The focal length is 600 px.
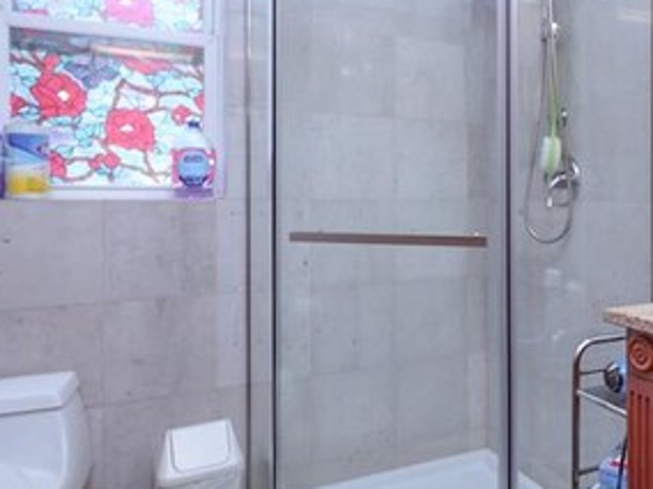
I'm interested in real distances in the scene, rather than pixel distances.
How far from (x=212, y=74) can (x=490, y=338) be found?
1.33m

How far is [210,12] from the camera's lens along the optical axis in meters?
2.15

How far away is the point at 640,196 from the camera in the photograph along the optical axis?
1510 millimetres

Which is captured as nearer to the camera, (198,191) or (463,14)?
(463,14)

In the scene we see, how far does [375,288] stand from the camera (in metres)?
1.96

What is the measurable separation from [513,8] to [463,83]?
0.33 metres

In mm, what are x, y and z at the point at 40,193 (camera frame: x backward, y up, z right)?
(-1976, 159, -795)

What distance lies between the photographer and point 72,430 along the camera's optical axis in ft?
5.91

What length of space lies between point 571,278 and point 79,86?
5.43ft

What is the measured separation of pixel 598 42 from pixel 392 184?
0.76 m

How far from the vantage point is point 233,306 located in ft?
6.89

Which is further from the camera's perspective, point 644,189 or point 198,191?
point 198,191

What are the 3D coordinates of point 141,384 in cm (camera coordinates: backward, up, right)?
(-204, -42, -53)

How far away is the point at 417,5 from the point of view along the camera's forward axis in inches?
72.1

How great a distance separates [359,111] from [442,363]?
0.86 metres

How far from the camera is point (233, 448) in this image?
1948 millimetres

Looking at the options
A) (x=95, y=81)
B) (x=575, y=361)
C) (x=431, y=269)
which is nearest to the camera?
(x=575, y=361)

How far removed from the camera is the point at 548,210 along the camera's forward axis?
1572 millimetres

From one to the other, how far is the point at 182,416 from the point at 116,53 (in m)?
1.18

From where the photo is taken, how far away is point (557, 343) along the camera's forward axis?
1.62 meters

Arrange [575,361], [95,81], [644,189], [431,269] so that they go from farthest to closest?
1. [95,81]
2. [431,269]
3. [644,189]
4. [575,361]

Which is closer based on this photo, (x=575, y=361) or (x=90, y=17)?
(x=575, y=361)

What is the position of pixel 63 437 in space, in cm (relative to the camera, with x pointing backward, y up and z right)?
(-177, -48, -63)
